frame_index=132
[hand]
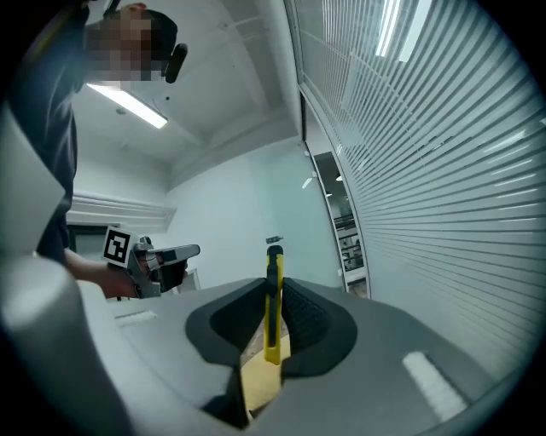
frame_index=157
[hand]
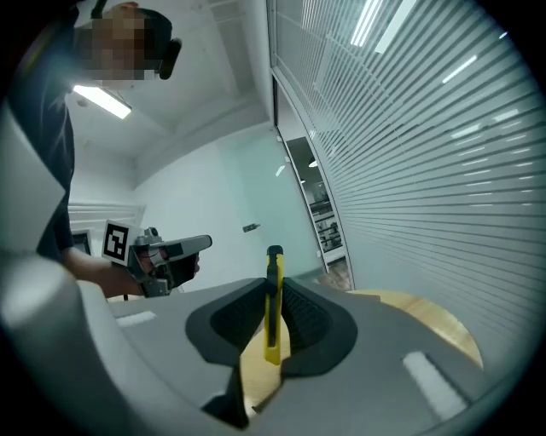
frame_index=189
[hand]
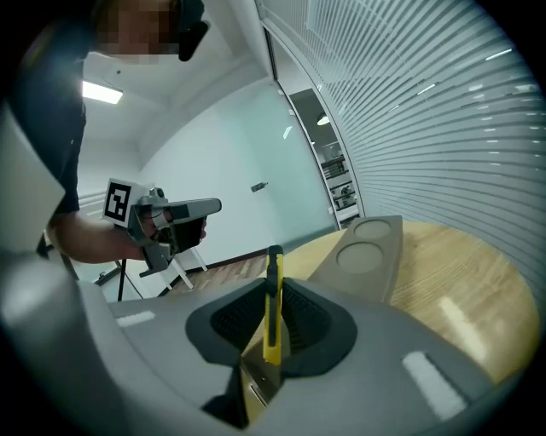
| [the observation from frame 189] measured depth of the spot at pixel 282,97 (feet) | 4.3 |
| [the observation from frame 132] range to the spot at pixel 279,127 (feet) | 6.4 |
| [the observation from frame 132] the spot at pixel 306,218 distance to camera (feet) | 5.4 |
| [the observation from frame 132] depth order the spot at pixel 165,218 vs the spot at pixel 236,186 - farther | spot at pixel 165,218 |
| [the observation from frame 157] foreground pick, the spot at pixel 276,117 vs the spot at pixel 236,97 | spot at pixel 276,117 |
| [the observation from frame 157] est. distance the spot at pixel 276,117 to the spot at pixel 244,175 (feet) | 3.0 |
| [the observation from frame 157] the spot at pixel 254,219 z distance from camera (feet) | 5.5 |
